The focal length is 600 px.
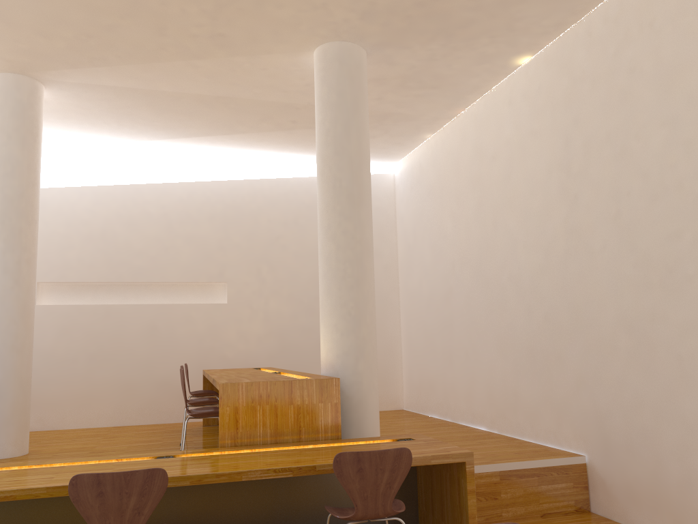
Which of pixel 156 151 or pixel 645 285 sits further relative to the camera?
pixel 156 151

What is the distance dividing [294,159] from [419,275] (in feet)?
7.28

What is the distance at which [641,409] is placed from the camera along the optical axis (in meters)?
3.75

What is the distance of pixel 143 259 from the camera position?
7.18m

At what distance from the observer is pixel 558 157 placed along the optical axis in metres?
4.61

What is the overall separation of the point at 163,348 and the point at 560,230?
4712 mm

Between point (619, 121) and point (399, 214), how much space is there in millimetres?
4204

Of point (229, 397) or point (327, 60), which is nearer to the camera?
point (229, 397)

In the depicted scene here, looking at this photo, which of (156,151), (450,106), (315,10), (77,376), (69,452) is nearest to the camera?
(315,10)

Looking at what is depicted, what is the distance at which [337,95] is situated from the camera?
465 cm

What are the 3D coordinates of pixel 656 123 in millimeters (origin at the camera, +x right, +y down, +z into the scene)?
(1857, -839, 3655)

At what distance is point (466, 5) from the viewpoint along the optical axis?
166 inches

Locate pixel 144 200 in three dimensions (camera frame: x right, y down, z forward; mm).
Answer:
(-2466, -734, 7278)

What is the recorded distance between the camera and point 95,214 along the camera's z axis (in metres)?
7.11

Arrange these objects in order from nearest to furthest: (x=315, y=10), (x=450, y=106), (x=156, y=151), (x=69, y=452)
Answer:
(x=315, y=10), (x=69, y=452), (x=450, y=106), (x=156, y=151)

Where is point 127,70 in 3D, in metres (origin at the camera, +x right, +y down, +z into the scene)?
(-1.91, -1.65, 5.23)

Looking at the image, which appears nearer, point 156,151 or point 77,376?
point 77,376

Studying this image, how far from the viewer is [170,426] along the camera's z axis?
667 centimetres

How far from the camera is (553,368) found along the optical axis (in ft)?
15.2

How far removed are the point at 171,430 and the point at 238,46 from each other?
3941mm

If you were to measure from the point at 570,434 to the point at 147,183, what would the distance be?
5.45 meters

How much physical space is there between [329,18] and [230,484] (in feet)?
10.6

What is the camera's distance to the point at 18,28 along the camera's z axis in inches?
180
